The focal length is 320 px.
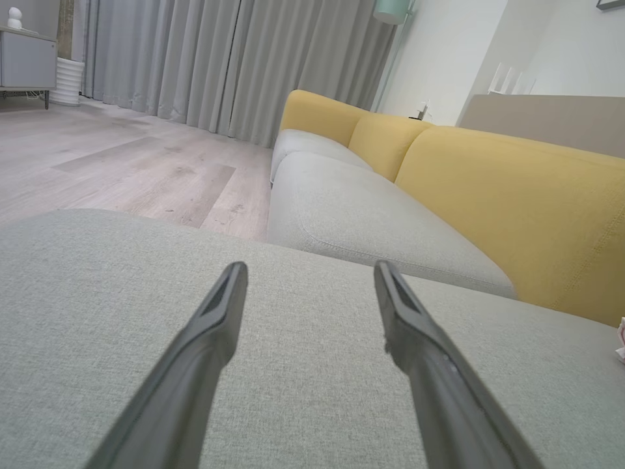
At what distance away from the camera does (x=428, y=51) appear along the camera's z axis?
7.963 feet

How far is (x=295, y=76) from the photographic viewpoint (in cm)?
335.1

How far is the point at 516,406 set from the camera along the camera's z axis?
0.263m

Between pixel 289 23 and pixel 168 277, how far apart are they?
3.556 m

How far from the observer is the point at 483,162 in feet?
3.456

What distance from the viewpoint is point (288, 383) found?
0.732 ft

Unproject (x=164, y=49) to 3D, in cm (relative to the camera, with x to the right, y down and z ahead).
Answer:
(-144.7, -180.6, 311.4)

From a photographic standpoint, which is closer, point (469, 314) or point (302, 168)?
point (469, 314)

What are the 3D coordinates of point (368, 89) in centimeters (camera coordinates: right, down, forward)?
(59.8, -156.3, 348.8)

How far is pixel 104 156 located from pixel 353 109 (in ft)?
6.362

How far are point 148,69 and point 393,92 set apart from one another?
7.878 feet

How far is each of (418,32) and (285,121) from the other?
1.344 m

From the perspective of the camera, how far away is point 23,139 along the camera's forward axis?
1574 mm

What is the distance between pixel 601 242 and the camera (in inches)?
25.39

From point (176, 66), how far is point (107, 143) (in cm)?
167.7

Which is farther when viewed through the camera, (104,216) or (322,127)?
(322,127)

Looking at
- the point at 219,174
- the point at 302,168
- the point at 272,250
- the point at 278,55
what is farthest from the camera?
the point at 278,55

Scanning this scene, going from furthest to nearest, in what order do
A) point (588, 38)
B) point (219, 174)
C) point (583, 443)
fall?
point (219, 174), point (588, 38), point (583, 443)

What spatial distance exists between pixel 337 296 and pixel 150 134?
263.1 centimetres

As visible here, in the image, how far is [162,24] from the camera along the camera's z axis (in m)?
3.032

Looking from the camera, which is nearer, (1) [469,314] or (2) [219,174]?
(1) [469,314]

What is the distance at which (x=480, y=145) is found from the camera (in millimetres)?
1118

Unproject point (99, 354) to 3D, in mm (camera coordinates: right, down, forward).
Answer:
(-141, 79, 202)
